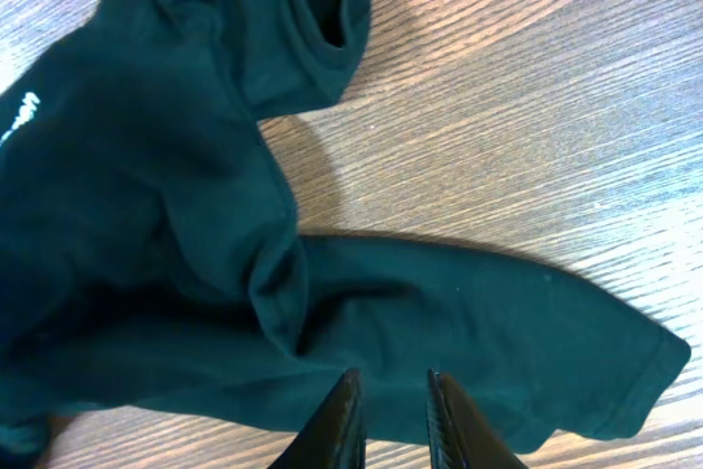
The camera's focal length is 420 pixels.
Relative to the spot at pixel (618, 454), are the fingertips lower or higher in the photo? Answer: higher
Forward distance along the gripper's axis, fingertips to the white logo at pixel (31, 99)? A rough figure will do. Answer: 14 cm
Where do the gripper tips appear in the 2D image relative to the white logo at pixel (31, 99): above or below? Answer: below
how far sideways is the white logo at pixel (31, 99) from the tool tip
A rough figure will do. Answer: 18 cm left
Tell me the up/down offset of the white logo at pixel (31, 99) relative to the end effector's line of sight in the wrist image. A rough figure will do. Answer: 5 cm up
